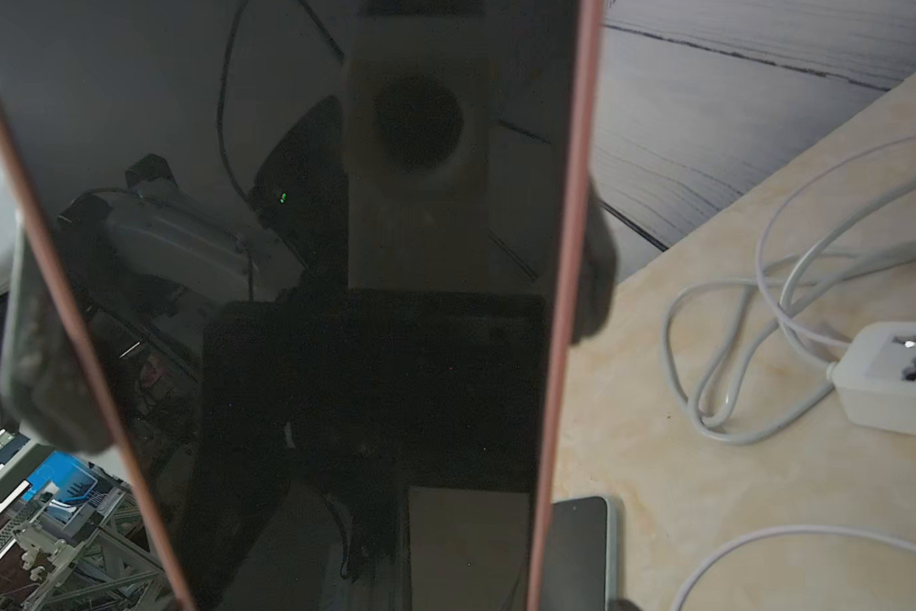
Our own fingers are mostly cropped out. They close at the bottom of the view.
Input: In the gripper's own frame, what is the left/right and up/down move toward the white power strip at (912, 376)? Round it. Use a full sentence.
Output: To line the gripper up with the white power strip at (912, 376) in its own frame, it should move 26 cm to the right and 2 cm down.
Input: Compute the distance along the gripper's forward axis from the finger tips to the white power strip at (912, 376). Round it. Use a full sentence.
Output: The gripper's remaining advance to be level with the white power strip at (912, 376) is 13 cm.
